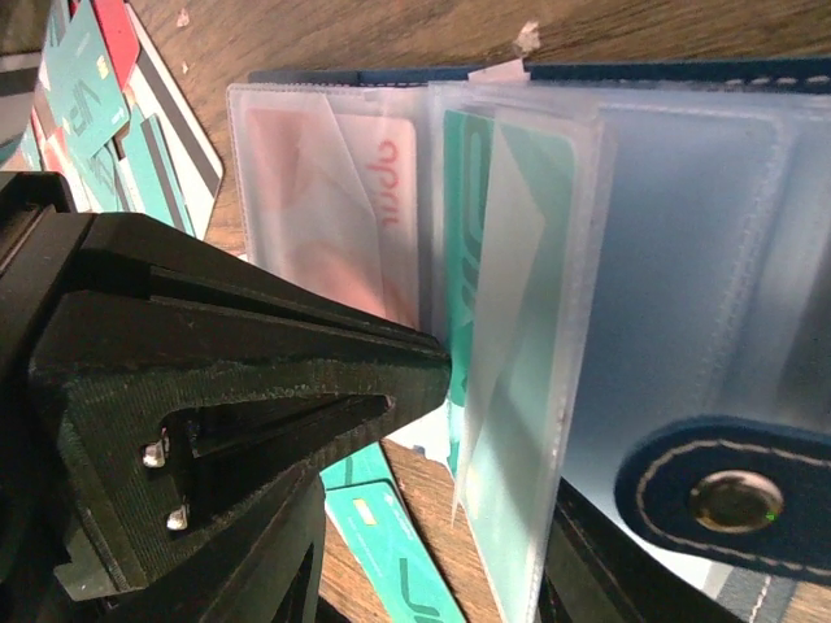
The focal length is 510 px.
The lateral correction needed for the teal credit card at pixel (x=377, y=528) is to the left.
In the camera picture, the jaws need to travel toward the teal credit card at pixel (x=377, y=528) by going down.
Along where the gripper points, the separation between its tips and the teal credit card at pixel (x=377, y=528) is 0.066 meters.
